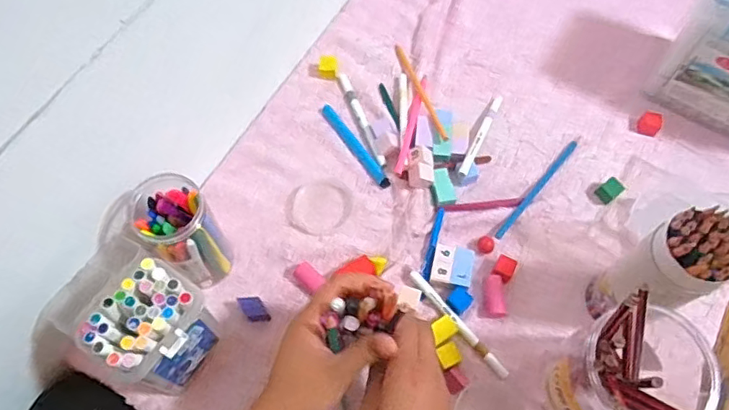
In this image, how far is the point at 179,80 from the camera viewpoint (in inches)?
20.07

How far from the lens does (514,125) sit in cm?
65.6

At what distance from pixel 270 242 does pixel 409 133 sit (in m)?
0.197

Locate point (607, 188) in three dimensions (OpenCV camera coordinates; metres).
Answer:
(0.264, -0.018, 0.595)

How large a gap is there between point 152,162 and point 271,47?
7.75 inches

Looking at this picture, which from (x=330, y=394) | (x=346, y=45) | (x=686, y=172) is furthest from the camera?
(x=346, y=45)

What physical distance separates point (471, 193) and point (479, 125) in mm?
86

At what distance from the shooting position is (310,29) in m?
0.695

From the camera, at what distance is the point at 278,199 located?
0.613 m

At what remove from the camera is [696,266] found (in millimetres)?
406

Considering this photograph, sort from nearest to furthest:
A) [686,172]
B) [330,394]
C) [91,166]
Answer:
[330,394] < [91,166] < [686,172]

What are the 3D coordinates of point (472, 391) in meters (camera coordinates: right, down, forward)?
(0.103, 0.177, 0.520)

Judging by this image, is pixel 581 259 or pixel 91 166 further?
pixel 581 259

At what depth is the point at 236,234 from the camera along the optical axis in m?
0.591

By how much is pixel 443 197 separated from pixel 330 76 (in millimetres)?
210

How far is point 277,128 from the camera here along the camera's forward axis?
65.5cm

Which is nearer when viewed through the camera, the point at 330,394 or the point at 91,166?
the point at 330,394

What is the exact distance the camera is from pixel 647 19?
0.747 metres

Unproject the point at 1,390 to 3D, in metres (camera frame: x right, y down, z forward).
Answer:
(-0.305, 0.157, 0.477)

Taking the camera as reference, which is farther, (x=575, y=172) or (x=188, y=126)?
(x=575, y=172)

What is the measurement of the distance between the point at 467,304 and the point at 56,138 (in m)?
0.385

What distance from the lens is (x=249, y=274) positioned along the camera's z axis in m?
0.573

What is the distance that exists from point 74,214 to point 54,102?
4.25 inches
